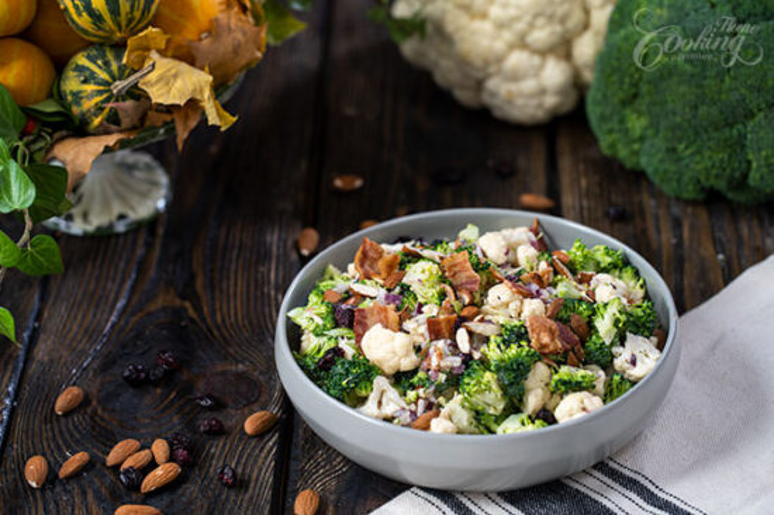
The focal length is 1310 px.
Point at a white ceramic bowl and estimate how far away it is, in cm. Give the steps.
Pixel: (474, 448)
Edges: (277, 369), (666, 391)
Span in the image = √((666 − 277)² + (391 − 369)²) = 390 px
True span ≈ 23.8 cm
Distance = focal length × true span / span in the image = 1310 × 23.8 / 390 = 79.9 cm
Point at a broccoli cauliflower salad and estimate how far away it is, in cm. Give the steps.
Pixel: (477, 331)
Edges: (303, 337), (657, 328)
Span in the image = √((657 − 303)² + (337 − 328)²) = 354 px
True span ≈ 22.9 cm
Distance = focal length × true span / span in the image = 1310 × 22.9 / 354 = 84.7 cm
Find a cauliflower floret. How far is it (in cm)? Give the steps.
Pixel: (389, 349)
Edges: (363, 335), (418, 365)
Span in the image = √((418 − 363)² + (365 − 335)²) = 63 px
True span ≈ 3.9 cm
Distance = focal length × true span / span in the image = 1310 × 3.9 / 63 = 81.1 cm
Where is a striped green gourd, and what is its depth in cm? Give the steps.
Pixel: (94, 85)
Edges: (86, 130), (103, 45)
Span in the image = √((103 − 86)² + (130 − 45)²) = 87 px
True span ≈ 6.2 cm
Distance = focal length × true span / span in the image = 1310 × 6.2 / 87 = 93.4 cm
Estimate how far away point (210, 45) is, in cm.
96.2
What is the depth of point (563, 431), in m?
0.787
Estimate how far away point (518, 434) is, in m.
0.782
